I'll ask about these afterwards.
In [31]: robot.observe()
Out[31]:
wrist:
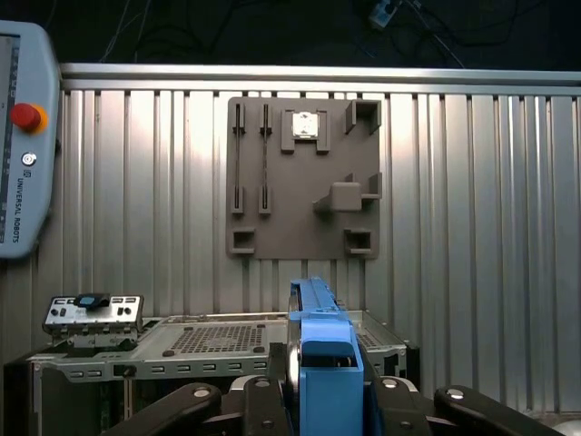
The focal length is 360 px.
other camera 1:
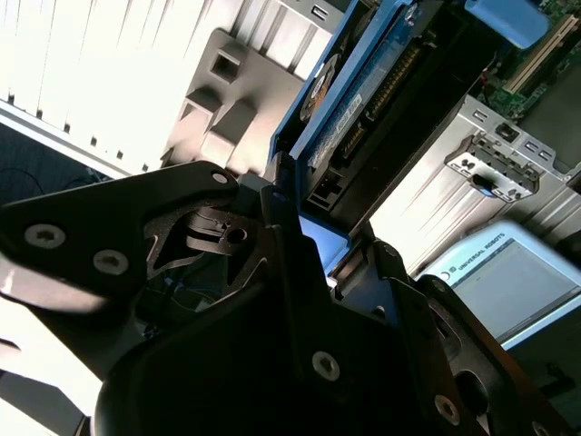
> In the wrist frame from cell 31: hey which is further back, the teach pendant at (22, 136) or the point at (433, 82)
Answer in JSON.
{"answer": "point at (433, 82)"}
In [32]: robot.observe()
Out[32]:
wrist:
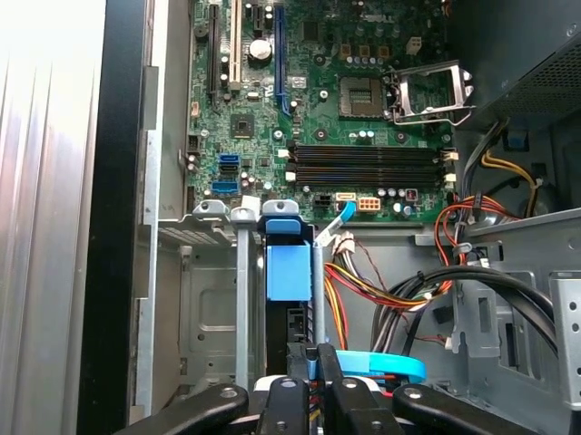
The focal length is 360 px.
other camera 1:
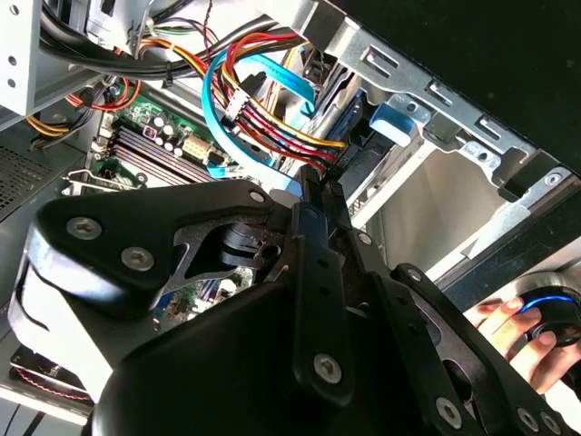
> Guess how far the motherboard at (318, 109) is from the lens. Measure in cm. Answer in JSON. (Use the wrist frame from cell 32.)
{"answer_cm": 33.7}
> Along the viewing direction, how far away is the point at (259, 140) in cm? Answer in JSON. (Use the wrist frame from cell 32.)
{"answer_cm": 32.9}
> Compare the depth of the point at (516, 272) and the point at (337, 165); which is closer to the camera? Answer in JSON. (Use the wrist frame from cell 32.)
{"answer": "point at (516, 272)"}
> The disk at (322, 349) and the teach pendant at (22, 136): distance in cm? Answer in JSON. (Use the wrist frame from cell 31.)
{"answer_cm": 49.8}
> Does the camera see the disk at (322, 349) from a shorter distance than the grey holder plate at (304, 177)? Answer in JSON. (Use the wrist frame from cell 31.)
{"answer": true}
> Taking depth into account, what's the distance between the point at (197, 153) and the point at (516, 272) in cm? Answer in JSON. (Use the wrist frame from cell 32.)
{"answer_cm": 26.8}
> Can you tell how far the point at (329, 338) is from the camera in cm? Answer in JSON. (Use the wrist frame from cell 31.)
{"answer_cm": 11.3}
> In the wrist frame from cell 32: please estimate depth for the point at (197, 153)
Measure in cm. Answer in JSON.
{"answer_cm": 31.6}
